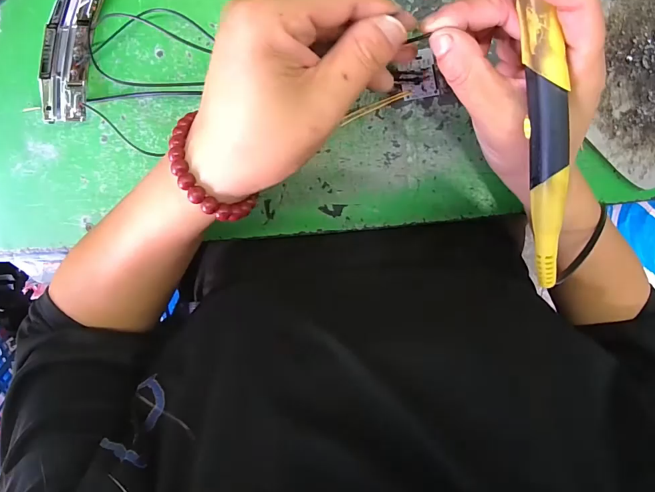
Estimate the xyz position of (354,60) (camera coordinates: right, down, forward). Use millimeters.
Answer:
(11, -74, 154)

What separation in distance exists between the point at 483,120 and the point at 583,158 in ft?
0.57

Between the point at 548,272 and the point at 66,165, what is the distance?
0.33 meters

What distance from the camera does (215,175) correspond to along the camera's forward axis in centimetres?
17.0

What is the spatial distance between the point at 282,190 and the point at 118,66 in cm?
14.9

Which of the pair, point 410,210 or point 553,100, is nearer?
point 553,100

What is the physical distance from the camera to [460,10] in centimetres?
14.9

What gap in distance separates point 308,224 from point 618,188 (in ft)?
0.87

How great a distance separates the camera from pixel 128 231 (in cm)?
20.8

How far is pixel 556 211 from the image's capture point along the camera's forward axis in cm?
15.9

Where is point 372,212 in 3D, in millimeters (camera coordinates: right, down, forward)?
(32, -24, 294)

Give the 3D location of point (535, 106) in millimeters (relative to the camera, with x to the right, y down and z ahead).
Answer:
(86, -55, 147)

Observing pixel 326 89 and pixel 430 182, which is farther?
pixel 430 182

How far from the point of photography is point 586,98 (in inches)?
5.63

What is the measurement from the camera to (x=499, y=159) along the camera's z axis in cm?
18.1

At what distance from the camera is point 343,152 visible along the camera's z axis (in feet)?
0.90

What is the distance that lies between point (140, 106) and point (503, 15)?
235 millimetres

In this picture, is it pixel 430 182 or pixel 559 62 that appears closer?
pixel 559 62

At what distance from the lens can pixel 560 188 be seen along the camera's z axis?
0.505 feet

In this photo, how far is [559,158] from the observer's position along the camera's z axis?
0.497ft

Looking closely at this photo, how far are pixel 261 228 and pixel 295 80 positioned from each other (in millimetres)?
162
